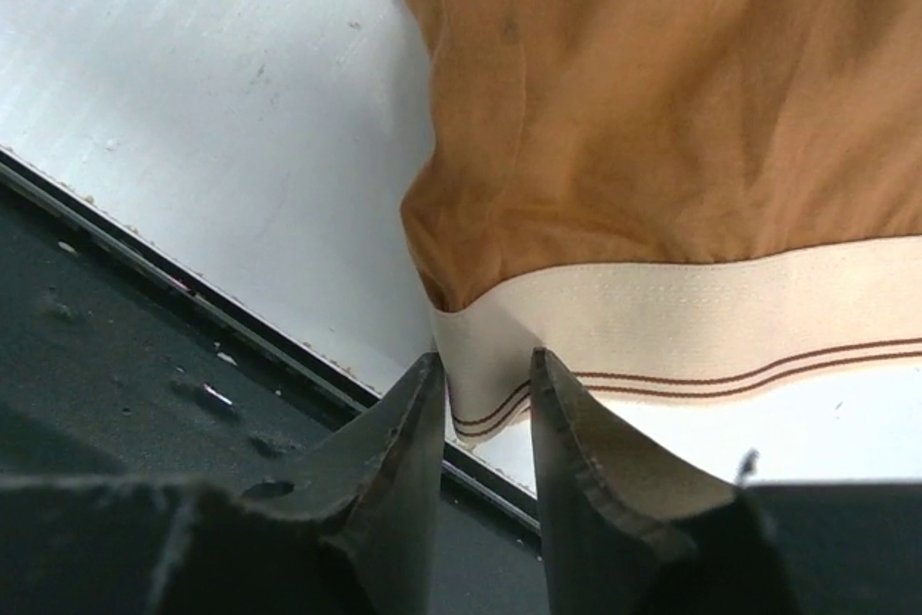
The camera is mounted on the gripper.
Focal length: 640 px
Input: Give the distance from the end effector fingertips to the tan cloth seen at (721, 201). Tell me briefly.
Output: Right now, the tan cloth seen at (721, 201) is 64 mm from the gripper tips.
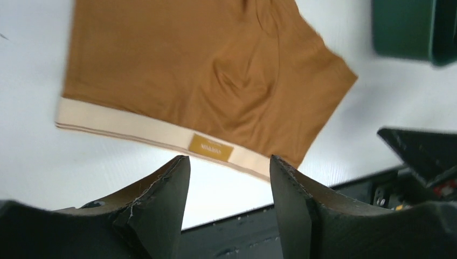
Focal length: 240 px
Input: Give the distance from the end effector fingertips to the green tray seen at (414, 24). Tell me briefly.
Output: Right now, the green tray seen at (414, 24) is 289 mm from the gripper tips.
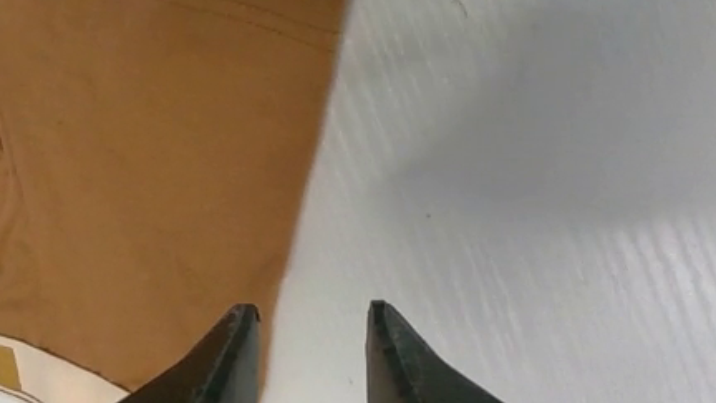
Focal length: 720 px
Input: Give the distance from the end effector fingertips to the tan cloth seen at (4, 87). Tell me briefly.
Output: Right now, the tan cloth seen at (4, 87) is 159 mm from the gripper tips.
